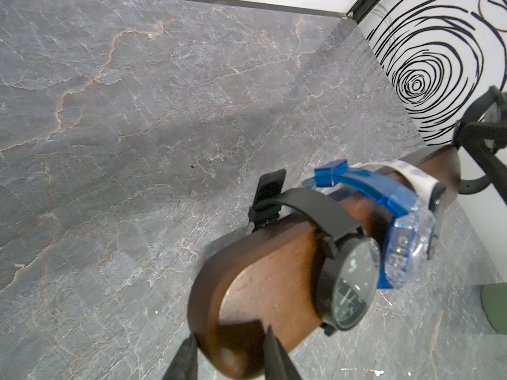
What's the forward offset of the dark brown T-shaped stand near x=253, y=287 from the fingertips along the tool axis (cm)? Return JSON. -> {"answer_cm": 0.7}
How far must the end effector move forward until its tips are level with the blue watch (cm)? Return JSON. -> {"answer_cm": 4.0}
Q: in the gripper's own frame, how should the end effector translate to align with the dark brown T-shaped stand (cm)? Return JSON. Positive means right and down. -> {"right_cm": 0.8, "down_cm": -2.1}
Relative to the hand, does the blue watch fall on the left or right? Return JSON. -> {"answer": "right"}
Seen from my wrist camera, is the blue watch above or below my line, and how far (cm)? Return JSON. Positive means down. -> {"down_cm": -2.5}
